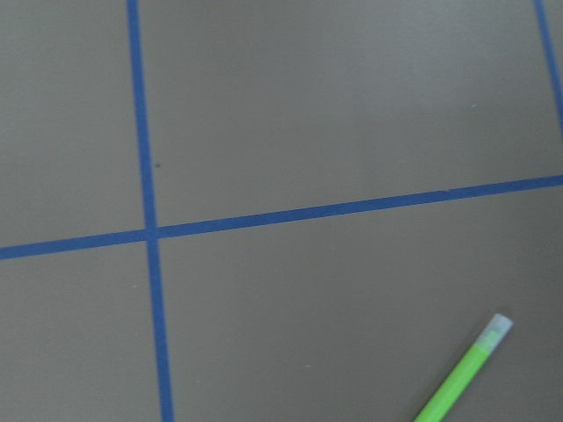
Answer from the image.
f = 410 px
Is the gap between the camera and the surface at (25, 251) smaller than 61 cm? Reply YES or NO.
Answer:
YES
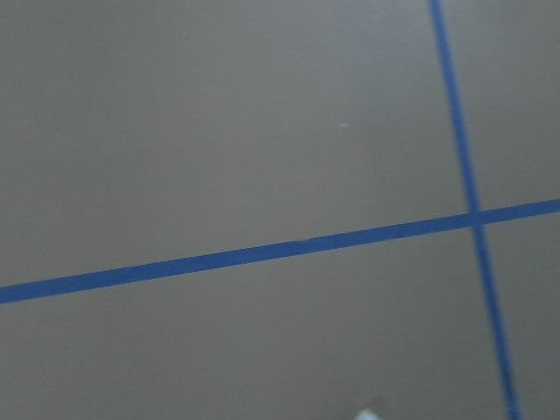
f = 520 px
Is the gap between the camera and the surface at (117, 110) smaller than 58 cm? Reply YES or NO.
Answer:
YES
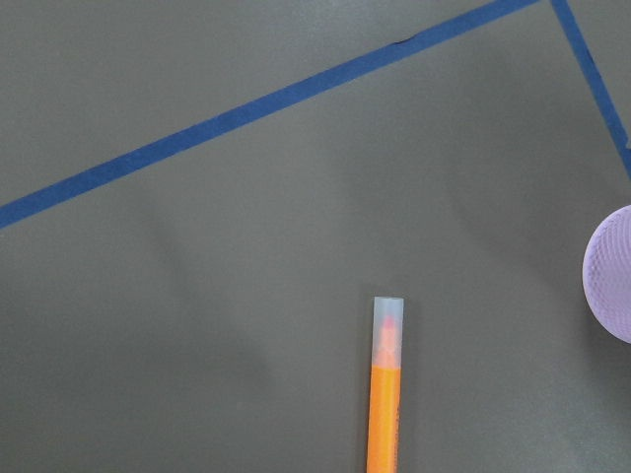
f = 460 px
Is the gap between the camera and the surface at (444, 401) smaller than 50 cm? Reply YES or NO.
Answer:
YES
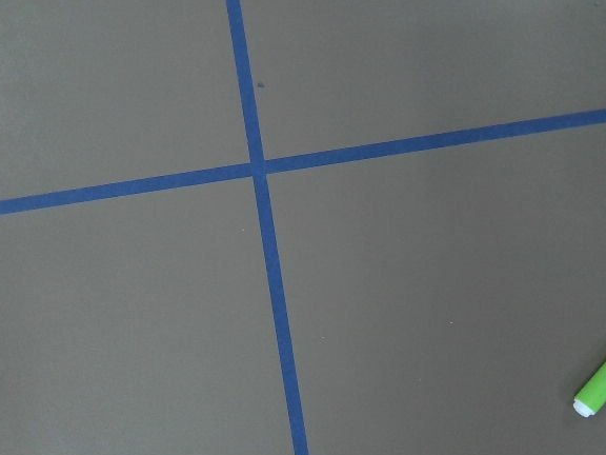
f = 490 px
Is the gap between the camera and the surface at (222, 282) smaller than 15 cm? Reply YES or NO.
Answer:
NO
